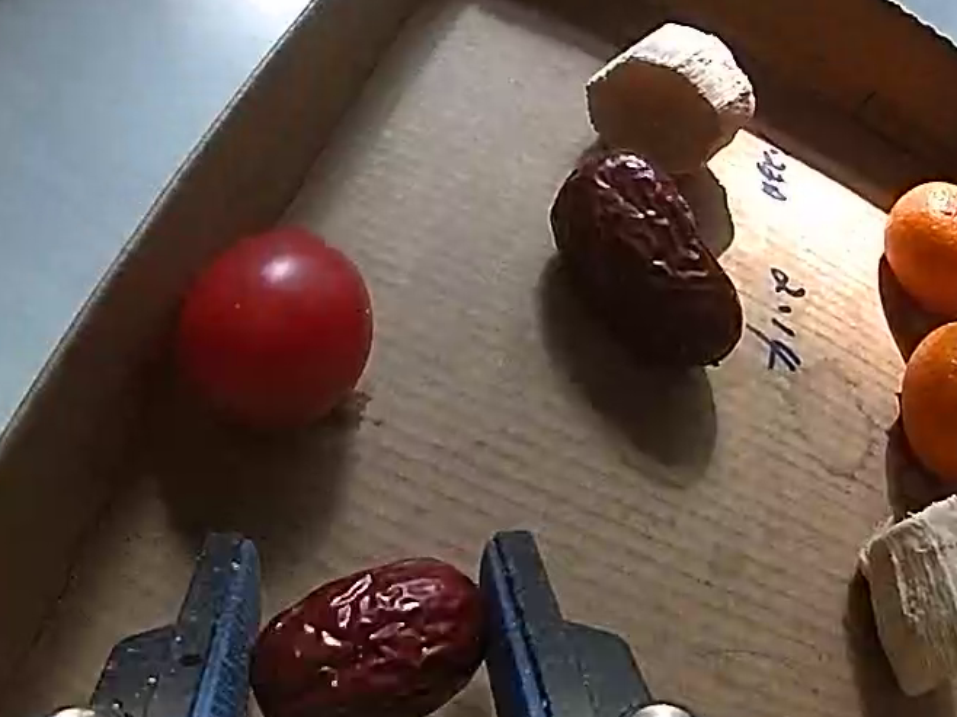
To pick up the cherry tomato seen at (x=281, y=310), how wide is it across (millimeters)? 30 mm, roughly.
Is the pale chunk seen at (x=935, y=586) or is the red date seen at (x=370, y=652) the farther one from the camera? The pale chunk lies farther out.
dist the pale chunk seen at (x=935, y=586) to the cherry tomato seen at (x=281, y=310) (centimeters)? The distance is about 12.2 cm.
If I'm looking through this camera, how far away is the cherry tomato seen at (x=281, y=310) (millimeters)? Maybe 128 mm.
